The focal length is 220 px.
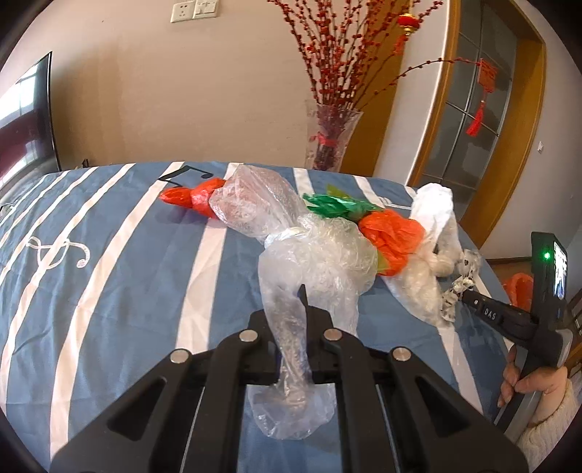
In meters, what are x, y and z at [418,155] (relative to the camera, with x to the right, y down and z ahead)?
(0.569, -0.363, 0.822)

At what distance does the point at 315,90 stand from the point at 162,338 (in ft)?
1.62

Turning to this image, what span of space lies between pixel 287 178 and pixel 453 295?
1.112 ft

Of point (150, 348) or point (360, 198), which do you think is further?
point (360, 198)

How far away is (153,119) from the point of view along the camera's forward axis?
65.5 cm

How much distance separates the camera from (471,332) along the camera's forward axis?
0.626ft

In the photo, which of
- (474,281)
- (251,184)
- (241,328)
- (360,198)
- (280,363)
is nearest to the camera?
(280,363)

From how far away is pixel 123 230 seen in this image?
0.24m

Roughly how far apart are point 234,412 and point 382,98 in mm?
900

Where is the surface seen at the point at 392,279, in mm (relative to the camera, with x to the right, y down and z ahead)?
(118, 48, 234)

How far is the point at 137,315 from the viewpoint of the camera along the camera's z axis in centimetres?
16.5

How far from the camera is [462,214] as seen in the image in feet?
4.77

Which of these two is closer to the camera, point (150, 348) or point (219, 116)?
point (150, 348)

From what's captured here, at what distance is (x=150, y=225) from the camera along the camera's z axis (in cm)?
26.2

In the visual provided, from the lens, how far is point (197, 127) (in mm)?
710

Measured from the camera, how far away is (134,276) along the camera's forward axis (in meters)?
0.20

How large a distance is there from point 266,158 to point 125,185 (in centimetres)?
57.5

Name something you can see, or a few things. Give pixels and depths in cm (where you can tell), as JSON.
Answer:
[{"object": "clear bag", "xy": [320, 262]}, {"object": "blue striped tablecloth", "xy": [108, 262], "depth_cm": 20.1}]
